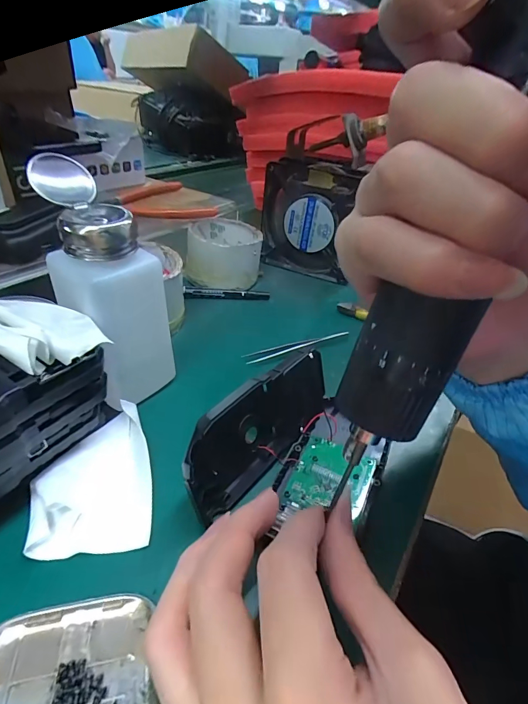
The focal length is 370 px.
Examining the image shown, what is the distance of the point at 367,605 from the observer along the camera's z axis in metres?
0.133

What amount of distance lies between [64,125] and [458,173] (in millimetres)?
504

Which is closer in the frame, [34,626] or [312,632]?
[312,632]

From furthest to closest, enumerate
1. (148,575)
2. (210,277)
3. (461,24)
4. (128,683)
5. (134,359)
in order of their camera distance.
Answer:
(210,277)
(134,359)
(148,575)
(128,683)
(461,24)

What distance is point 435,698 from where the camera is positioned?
108 millimetres

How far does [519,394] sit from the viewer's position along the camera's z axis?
0.171 meters

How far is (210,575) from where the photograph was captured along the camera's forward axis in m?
0.129

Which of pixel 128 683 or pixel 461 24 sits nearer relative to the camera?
pixel 461 24

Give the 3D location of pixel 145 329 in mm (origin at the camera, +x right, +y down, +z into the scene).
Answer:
(-78, -15, 241)

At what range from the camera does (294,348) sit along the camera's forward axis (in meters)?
0.321

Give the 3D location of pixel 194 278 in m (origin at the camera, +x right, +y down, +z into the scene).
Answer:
(-0.075, -0.079, 0.394)

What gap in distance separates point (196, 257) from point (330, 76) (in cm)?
33.1

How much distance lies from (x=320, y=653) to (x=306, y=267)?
0.405 meters

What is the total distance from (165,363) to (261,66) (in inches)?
69.31

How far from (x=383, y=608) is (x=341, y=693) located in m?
0.046

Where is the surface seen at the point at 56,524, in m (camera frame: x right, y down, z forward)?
(-0.105, 0.087, 0.184)

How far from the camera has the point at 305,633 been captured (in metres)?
0.102

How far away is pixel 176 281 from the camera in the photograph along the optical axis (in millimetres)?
307

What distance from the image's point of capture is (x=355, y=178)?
14.75 inches

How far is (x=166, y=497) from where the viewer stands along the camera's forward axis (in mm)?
207

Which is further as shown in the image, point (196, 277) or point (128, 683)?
point (196, 277)

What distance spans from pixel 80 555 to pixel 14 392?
0.087 metres

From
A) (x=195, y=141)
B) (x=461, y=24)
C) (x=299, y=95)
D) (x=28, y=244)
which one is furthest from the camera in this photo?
(x=195, y=141)
